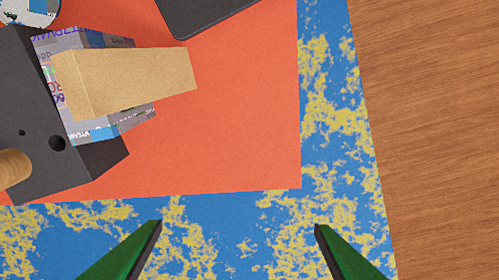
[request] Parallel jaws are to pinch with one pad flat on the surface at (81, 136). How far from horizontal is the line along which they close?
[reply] About 90 deg
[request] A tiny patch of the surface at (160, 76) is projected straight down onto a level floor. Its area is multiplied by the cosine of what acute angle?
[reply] About 69 deg
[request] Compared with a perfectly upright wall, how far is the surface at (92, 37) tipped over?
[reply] About 0 deg
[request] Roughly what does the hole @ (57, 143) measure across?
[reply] About 14 mm
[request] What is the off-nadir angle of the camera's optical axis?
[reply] About 16 deg
